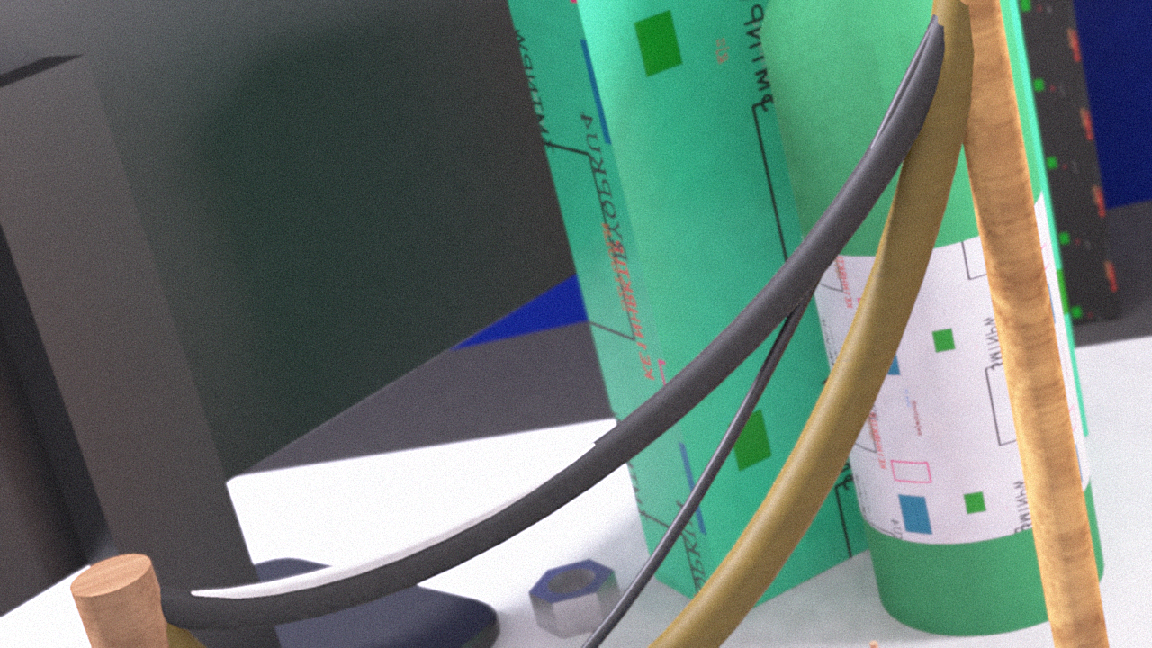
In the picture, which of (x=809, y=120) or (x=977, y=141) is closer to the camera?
(x=977, y=141)

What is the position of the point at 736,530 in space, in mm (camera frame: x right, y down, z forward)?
(64, 82, 807)

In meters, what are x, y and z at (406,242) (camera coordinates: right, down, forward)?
(-0.075, -0.036, 0.896)

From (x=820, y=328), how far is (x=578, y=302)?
2.391 metres

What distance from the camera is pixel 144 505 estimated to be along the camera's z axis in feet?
2.538

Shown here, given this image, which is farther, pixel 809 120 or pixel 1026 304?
pixel 809 120

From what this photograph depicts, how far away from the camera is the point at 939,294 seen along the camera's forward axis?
710 mm

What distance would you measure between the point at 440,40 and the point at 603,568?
9.70 inches

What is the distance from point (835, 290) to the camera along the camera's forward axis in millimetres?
731

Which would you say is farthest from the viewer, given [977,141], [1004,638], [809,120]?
[1004,638]

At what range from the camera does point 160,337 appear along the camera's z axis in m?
0.774

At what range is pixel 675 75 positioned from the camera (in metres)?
0.752

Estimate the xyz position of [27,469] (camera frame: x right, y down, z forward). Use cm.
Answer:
(-20.7, 5.5, 76.6)

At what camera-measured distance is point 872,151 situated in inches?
18.09

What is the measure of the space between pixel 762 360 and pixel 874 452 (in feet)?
0.223

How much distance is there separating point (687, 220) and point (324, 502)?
0.335 meters

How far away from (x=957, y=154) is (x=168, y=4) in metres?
0.426

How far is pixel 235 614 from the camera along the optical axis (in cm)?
44.3

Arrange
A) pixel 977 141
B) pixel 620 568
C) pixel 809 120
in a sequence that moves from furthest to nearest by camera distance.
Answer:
pixel 620 568 > pixel 809 120 > pixel 977 141

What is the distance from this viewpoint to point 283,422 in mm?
853

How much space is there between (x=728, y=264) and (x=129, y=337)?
229 mm

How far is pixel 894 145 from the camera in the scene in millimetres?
458
